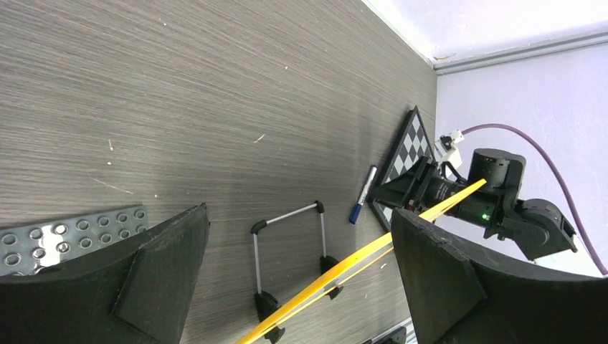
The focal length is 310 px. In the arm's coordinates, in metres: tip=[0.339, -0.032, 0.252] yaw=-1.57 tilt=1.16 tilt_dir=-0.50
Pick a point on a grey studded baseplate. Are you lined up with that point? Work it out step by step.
Grey studded baseplate: at (39, 245)
Going straight down, the gripper lands at: (126, 201)
Offset right in the picture ~ -0.067 m
Offset up in the picture ~ -0.035 m
Picture right, in the arm's axes = (cos(yaw), sin(yaw)) = (cos(-1.57), sin(-1.57)) = (0.001, -1.000)
Picture up, in the arm's axes = (-sin(yaw), cos(yaw)) = (1.000, 0.001)
Move = offset right * picture right + offset up * picture up = -0.067 * (0.001, -1.000) + (-0.035) * (1.000, 0.001) = (-0.035, 0.067) m
Goal = tip + move = (0.339, -0.032) + (-0.035, 0.067) = (0.304, 0.035) m
Length of the move = sqrt((-0.035)**2 + 0.067**2) = 0.076 m
Lined up (within 0.02 m)? 0.076 >= 0.02, so no
